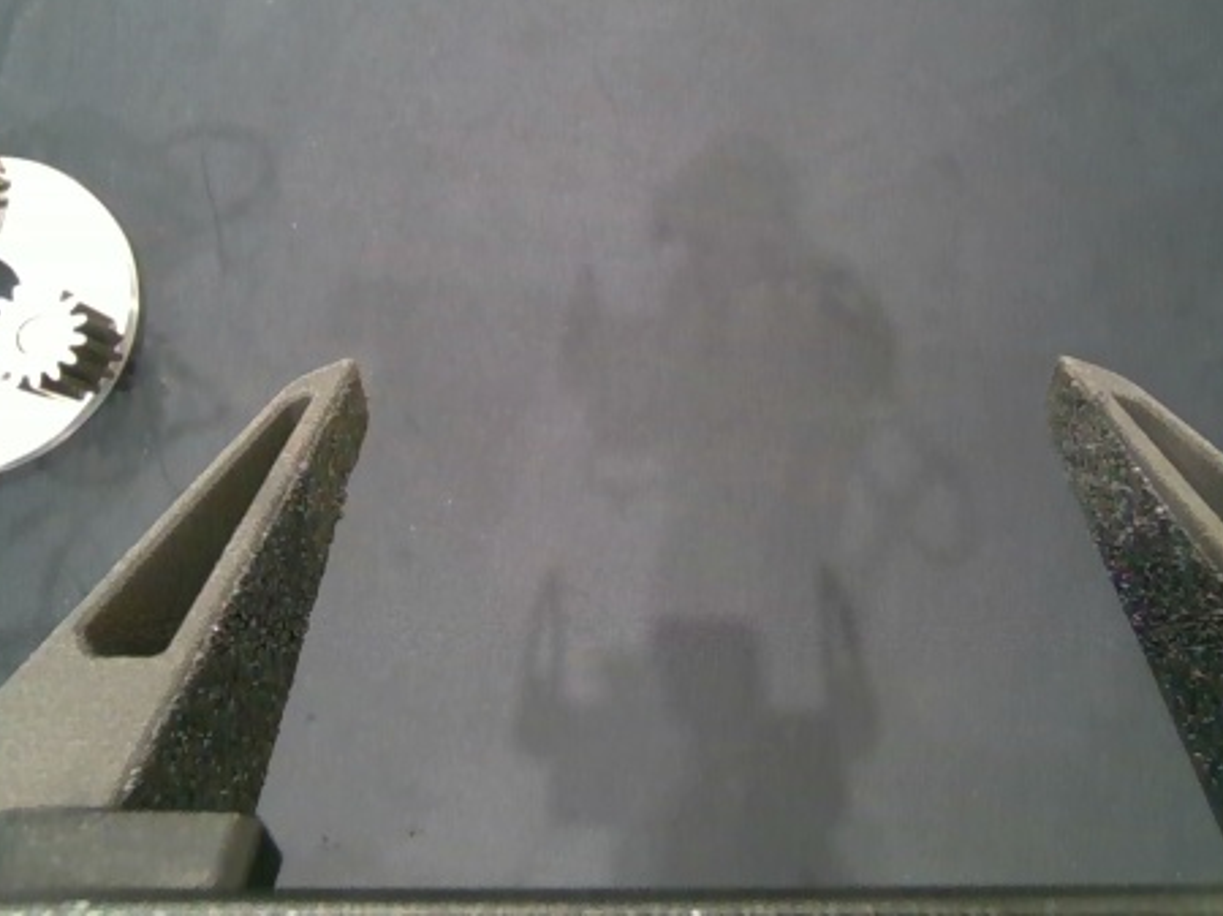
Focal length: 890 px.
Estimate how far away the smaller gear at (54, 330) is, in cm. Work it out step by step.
True size ≈ 4.1 cm
Edges: (37, 392), (66, 290)
Size in the image = √((66 − 37)² + (392 − 290)²) = 106 px
Distance = focal length × true size ÷ size in the image = 890 × 4.1 ÷ 106 = 34.4 cm
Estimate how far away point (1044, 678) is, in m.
0.330
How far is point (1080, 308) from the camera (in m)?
0.356
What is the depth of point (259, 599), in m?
0.089
